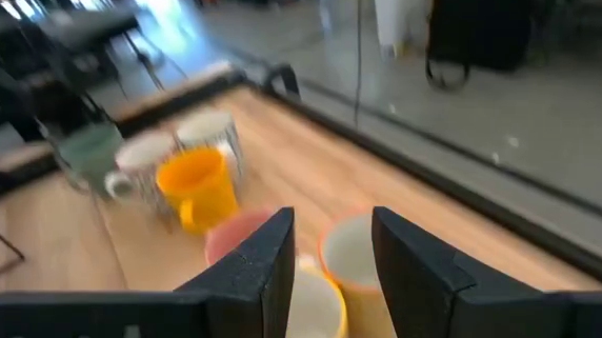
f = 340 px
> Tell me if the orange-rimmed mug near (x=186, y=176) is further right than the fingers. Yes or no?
No.
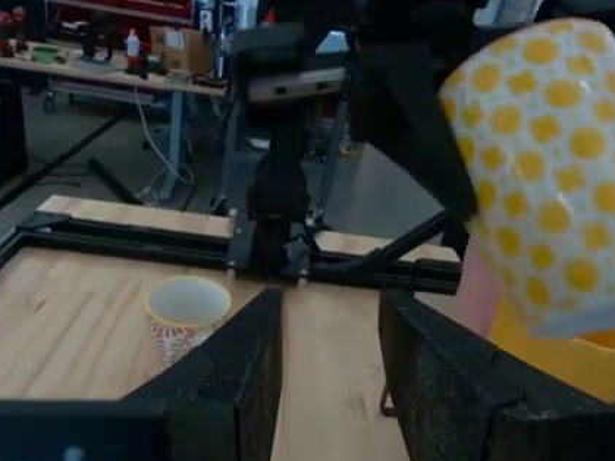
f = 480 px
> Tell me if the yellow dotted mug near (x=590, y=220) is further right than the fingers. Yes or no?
Yes.
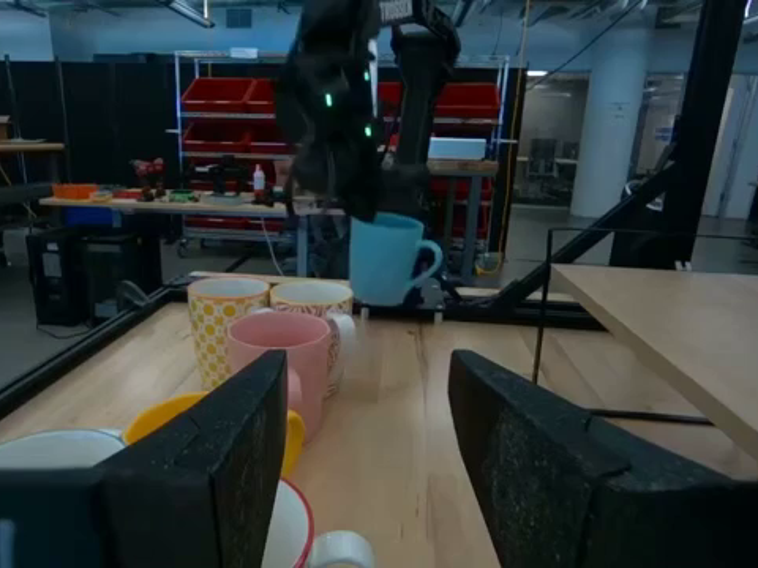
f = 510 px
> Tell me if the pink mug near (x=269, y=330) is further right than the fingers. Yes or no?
No.
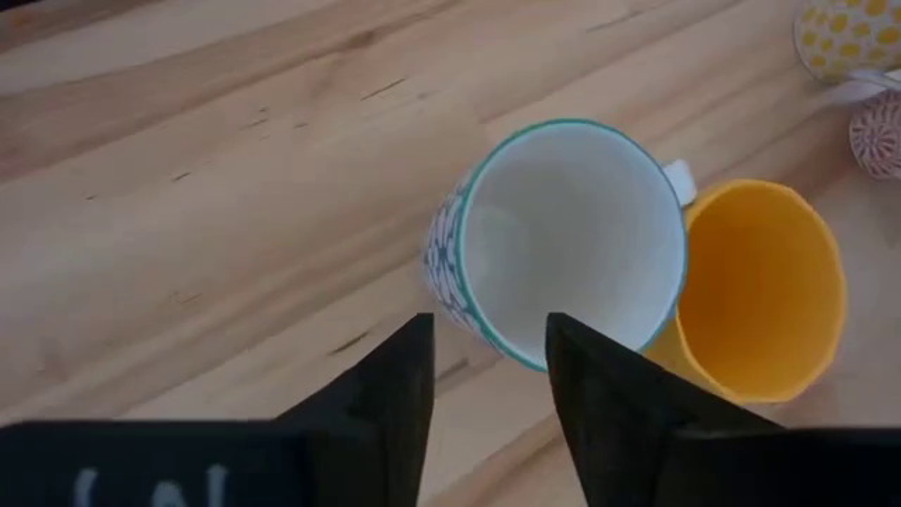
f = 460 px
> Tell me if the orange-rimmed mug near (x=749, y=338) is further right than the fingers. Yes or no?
Yes.
